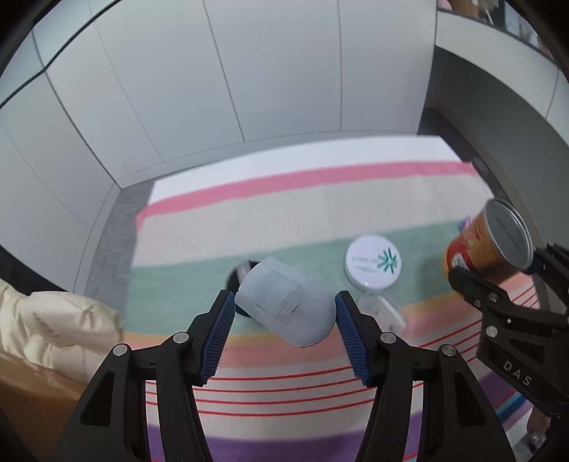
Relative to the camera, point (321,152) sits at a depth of 12 in.
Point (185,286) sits 9 in from the camera.
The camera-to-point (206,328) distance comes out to 3 in.
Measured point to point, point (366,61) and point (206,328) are 39 in apart.
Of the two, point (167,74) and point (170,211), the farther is point (167,74).
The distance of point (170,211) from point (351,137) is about 38 in.
